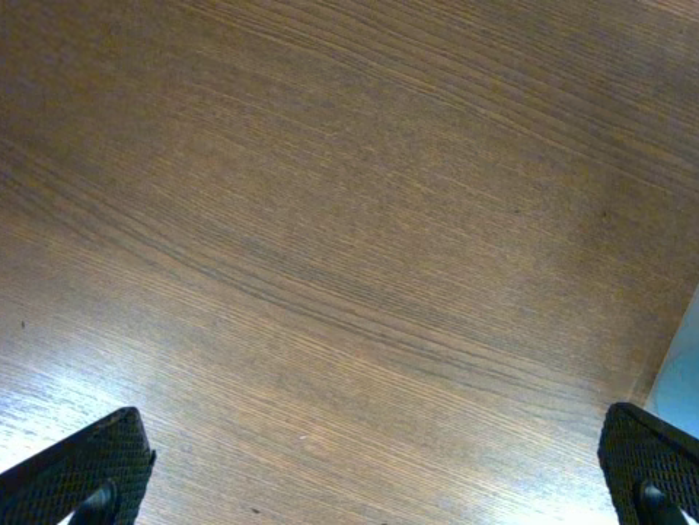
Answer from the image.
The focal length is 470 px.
Prompt: How far does the camera sit from point column 487, row 82? Report lengths in cm.
Response: 30.0

Prompt: Depth of point column 398, row 82 from the viewer? Report lengths in cm.
Response: 30.6

Prompt: Point column 455, row 337 is how far from the camera? Report lengths in cm.
Response: 31.3

Prompt: Give the depth of point column 105, row 45 relative to the camera. Report lengths in cm.
Response: 32.5

Prompt: If you stretched a string from point column 259, row 196 straight to point column 455, row 337, how long would it be? Report lengths in cm.
Response: 16.1

